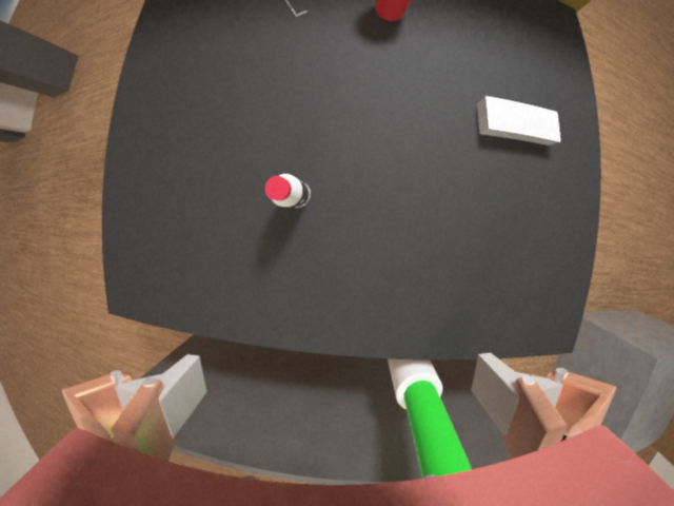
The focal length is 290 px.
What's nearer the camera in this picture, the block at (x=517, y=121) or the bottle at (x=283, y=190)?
the bottle
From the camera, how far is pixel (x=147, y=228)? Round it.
49 cm
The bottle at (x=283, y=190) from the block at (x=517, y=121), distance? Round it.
40 cm
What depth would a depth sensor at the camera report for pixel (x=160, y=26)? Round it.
42 cm
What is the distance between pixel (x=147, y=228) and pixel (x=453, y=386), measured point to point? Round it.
91 cm
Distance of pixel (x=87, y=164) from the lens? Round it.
122 cm
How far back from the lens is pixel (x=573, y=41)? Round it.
38 cm
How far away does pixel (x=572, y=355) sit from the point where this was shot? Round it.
112 cm
